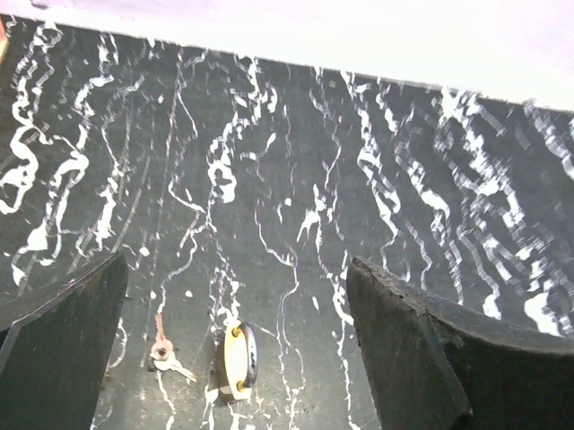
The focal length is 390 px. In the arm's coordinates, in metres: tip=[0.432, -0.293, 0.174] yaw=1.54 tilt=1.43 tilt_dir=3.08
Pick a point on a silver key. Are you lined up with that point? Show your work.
Silver key: pixel (166, 365)
Where the gripper would land, going straight down: (187, 351)
Offset right in the picture ≈ -0.015 m
Offset up in the picture ≈ -0.010 m
Picture right, in the arm's axes = (cos(yaw), sin(yaw)) = (cos(1.54), sin(1.54)) = (0.031, 1.000)
Picture up, in the arm's axes = (-sin(yaw), cos(yaw)) = (-1.000, 0.031)
Move = offset right × picture right + offset up × picture up = -0.015 × (0.031, 1.000) + (-0.010) × (-1.000, 0.031) = (0.010, -0.015) m
Goal = tip + move = (0.432, -0.293) + (0.010, -0.015) = (0.442, -0.308) m
Length of the move = √(0.010² + (-0.015)²) = 0.018 m
Lined up (within 0.02 m)? 0.018 < 0.02, so yes
